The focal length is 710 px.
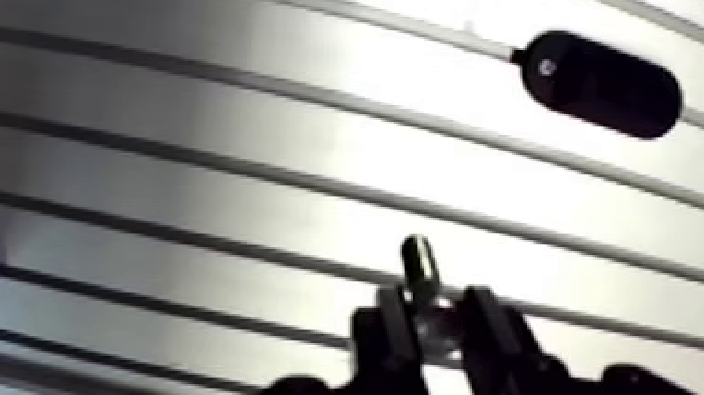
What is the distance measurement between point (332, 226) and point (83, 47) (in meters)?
0.176

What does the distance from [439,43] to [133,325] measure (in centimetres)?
25.3

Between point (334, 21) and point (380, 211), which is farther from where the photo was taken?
point (380, 211)

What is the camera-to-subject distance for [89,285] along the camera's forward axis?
0.421m

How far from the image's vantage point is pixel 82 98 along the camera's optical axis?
0.373m

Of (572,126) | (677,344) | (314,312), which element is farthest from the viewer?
(677,344)

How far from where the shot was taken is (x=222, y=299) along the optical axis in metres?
0.424

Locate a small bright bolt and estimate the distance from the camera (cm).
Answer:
(419, 270), 19.1 cm

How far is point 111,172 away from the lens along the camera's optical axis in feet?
1.281

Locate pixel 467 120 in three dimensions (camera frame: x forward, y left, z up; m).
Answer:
(0.394, -0.065, 0.043)

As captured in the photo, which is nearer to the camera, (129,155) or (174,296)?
(129,155)

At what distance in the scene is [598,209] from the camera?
42.0cm

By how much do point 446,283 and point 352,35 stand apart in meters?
0.160

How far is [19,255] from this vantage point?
40.4 centimetres

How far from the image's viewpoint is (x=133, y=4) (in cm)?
35.7

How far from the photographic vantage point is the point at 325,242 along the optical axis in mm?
415

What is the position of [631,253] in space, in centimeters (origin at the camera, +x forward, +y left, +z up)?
(43.9, -18.4, -3.5)

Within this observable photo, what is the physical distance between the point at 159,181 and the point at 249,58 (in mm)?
88
